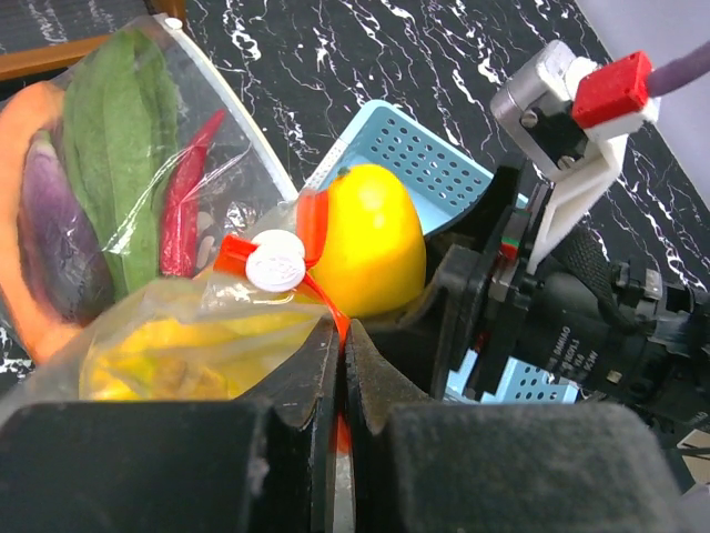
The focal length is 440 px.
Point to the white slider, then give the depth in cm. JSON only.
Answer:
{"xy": [274, 260], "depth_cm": 17.8}

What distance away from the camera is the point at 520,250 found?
0.17 meters

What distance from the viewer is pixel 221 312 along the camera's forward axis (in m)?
0.18

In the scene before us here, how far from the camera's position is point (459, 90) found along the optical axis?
557 millimetres

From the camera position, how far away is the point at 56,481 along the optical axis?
0.096 ft

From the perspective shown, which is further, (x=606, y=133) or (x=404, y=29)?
(x=404, y=29)

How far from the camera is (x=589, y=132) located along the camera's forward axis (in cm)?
13.7

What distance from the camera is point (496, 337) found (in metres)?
0.18

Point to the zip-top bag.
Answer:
(133, 305)

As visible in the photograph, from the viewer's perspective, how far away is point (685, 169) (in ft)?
2.10

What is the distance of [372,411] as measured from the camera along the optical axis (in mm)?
70

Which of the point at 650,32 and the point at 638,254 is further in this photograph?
the point at 650,32

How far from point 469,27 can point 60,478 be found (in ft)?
2.27

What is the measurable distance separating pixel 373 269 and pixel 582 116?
0.11m

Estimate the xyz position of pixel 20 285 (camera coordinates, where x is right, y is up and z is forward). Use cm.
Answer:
(-24.8, -1.2, 32.6)

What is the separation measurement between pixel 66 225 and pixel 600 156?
34.9 cm

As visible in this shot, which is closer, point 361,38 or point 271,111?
point 271,111

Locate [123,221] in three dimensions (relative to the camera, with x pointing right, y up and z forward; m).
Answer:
(-0.176, 0.038, 0.341)

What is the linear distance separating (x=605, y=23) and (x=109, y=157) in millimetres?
756
